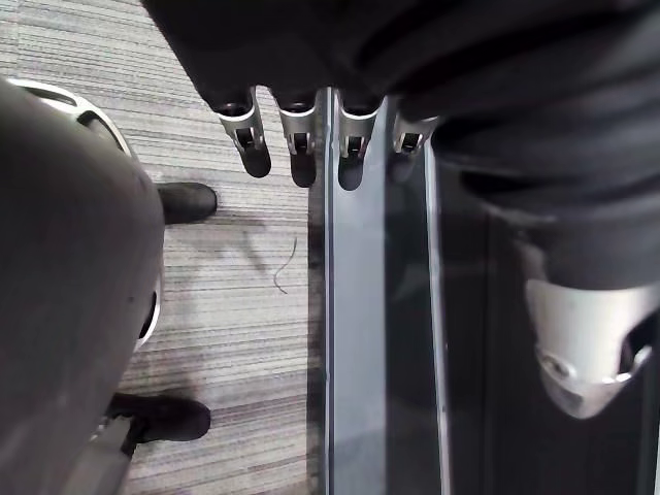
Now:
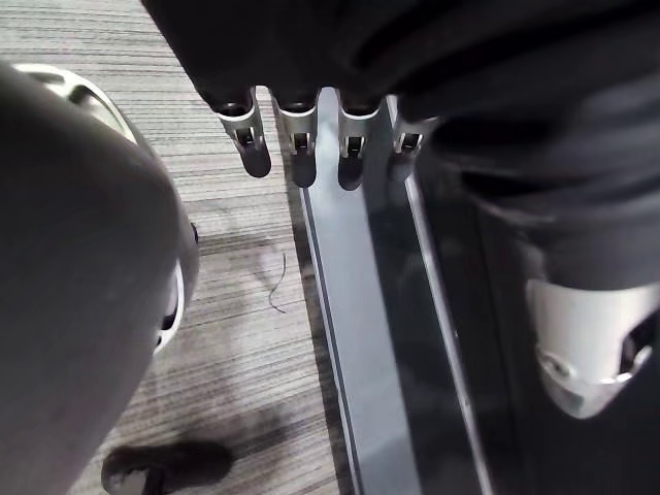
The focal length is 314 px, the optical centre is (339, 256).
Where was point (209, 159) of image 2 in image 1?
hidden
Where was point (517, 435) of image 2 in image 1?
[484, 450]
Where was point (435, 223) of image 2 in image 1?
[449, 236]
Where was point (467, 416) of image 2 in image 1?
[442, 424]
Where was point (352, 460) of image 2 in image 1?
[328, 444]
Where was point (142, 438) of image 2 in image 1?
[132, 387]
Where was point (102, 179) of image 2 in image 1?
moved
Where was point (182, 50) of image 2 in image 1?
on the gripper
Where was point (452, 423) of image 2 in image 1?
[426, 427]
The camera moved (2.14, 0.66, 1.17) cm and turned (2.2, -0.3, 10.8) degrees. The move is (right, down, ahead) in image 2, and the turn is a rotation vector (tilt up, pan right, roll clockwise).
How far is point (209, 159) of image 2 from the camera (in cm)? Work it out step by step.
Same point in image 1: hidden, so can't triangulate
Depth by eye ≈ 56.4 cm
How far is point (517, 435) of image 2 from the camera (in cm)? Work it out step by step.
Same point in image 1: (484, 450)
Lens distortion: small
Corrected for the turn = (484, 450) rotated by (-2.2, 0.3, -10.8) degrees = (525, 436)
Disparity in x = 525 − 517 = 8 px, too small to triangulate
Depth by eye ≈ 58.8 cm
